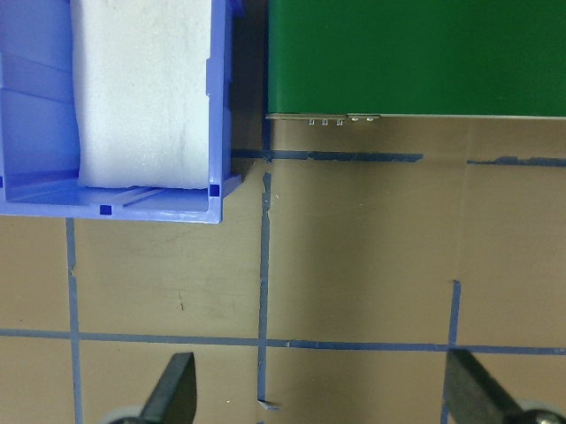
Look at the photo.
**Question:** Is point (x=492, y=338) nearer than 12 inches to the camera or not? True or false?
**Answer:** false

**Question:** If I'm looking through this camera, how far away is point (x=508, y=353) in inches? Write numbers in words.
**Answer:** twenty-one inches

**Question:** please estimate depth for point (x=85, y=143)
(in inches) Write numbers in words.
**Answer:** eighteen inches

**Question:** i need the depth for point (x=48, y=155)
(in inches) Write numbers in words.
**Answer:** sixteen inches

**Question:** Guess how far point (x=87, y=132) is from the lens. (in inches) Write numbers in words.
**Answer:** eighteen inches

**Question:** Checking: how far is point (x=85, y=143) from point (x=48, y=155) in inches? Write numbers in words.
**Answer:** two inches

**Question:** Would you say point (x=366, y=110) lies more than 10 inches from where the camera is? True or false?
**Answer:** true

